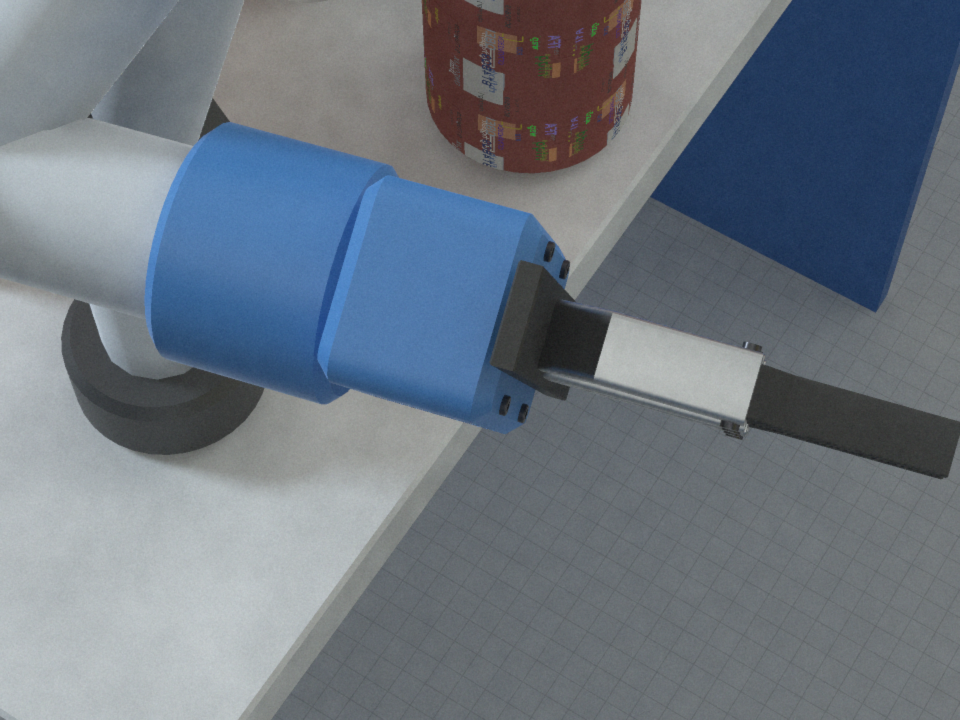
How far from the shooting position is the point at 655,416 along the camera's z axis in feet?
5.32

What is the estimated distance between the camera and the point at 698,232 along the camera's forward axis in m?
1.71

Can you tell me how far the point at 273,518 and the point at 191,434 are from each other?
0.04m

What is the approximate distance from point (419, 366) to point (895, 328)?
124.4 cm

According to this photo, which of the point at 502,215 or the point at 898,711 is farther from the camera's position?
the point at 898,711

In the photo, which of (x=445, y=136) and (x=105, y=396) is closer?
(x=105, y=396)

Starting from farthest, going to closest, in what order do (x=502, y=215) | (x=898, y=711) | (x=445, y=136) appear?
(x=898, y=711), (x=445, y=136), (x=502, y=215)

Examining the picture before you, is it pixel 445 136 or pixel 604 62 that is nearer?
pixel 604 62

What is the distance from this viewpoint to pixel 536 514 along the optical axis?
1.58m

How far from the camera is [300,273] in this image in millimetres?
479

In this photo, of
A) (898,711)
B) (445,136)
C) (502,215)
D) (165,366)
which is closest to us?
(502,215)

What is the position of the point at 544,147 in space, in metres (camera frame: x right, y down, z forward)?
(0.026, -0.086, 0.840)

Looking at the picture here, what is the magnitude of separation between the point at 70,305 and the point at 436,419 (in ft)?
0.48

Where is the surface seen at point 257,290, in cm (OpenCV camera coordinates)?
(-5.2, -1.6, 48.1)

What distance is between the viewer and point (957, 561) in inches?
61.35

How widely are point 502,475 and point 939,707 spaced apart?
1.210 feet

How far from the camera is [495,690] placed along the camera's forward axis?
1509 mm

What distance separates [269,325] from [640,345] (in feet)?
0.29

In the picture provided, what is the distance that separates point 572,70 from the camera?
2.625 ft

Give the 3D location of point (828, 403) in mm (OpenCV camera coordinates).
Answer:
(80, 10, 476)

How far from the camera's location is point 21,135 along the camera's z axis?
0.50 m

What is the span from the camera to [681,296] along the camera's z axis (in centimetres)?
167.7

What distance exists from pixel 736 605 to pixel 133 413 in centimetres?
85.2
